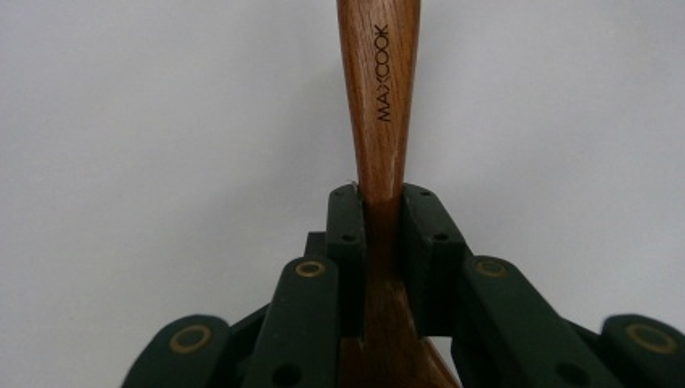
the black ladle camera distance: can't see any black ladle
